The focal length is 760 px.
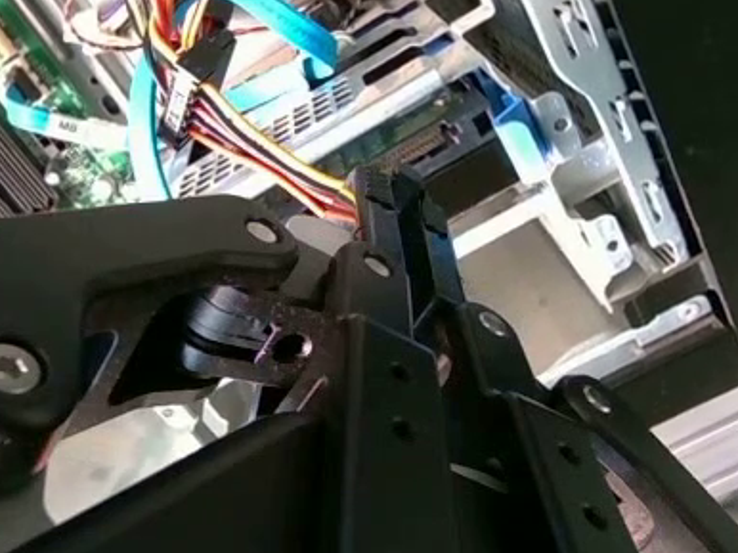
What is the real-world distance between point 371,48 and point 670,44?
10.2 centimetres

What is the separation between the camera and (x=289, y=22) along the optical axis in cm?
23.0

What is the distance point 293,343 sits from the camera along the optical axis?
112 mm

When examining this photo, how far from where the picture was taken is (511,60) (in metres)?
0.186

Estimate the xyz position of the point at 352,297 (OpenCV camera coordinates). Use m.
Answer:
(-0.002, 0.003, 0.110)

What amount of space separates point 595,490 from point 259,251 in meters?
0.055

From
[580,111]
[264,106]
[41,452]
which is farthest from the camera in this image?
[264,106]

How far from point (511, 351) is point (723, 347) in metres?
0.095

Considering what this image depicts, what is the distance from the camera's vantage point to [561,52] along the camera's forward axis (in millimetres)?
156

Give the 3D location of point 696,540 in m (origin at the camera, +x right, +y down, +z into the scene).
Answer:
(0.044, 0.035, 0.102)

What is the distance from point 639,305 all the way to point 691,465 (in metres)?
0.317

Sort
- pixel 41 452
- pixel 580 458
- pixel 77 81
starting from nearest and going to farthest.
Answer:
pixel 41 452
pixel 580 458
pixel 77 81

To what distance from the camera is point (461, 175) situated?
183 millimetres

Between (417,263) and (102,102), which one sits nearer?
(417,263)

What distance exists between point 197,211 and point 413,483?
0.054 metres

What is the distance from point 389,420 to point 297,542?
1.8 centimetres

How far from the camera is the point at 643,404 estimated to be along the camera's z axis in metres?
0.196

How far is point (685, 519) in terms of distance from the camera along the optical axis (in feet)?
0.343

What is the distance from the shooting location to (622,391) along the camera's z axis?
19.3 centimetres

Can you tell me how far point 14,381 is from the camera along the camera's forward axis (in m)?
0.071

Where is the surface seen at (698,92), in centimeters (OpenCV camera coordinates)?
(6.8, -3.8, 15.8)

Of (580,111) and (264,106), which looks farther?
(264,106)
